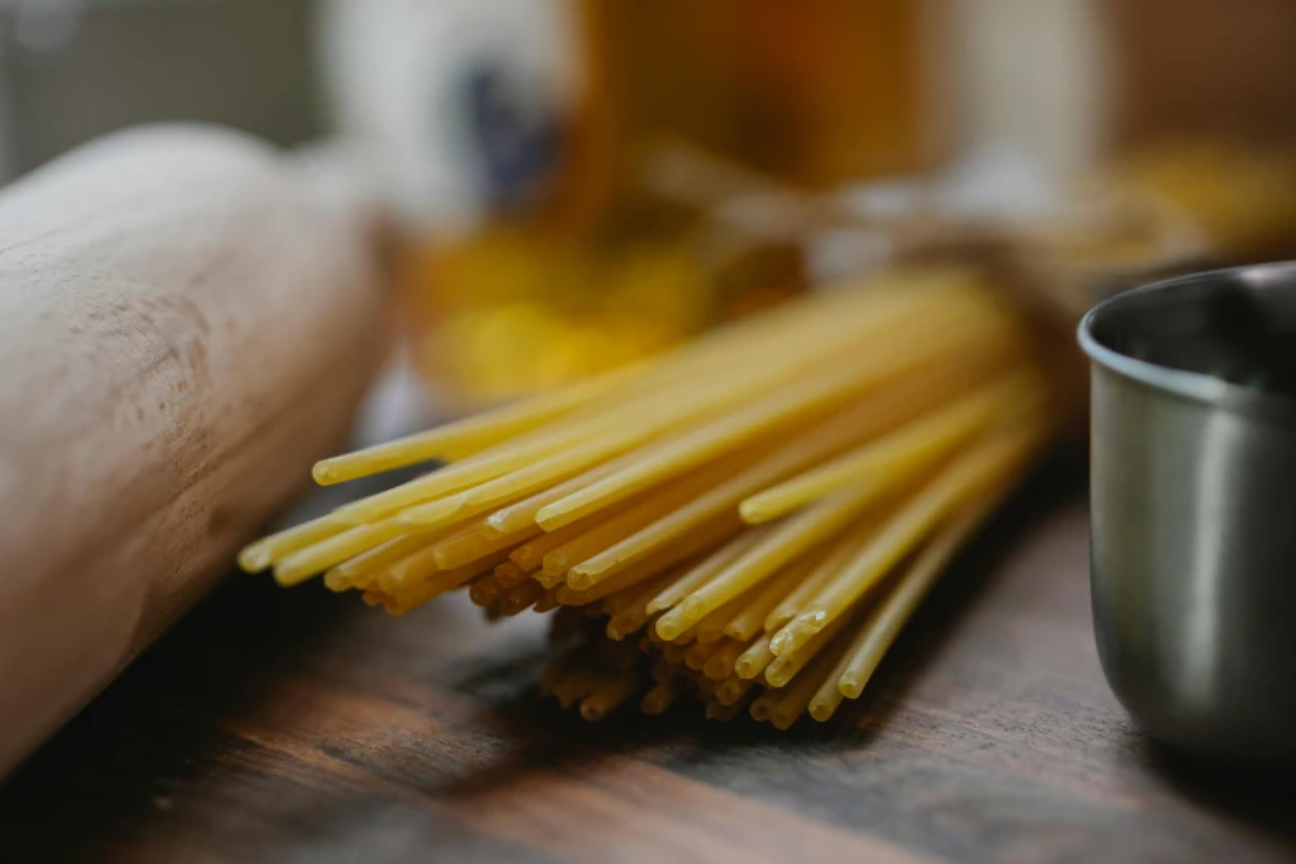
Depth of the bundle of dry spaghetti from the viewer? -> Roughly 220 mm.
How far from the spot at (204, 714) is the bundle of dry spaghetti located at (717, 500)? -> Around 63 mm.
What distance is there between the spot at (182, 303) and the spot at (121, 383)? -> I get 24 mm.
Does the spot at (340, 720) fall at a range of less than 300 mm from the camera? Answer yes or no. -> yes
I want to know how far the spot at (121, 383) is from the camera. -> Looks like 203 mm.
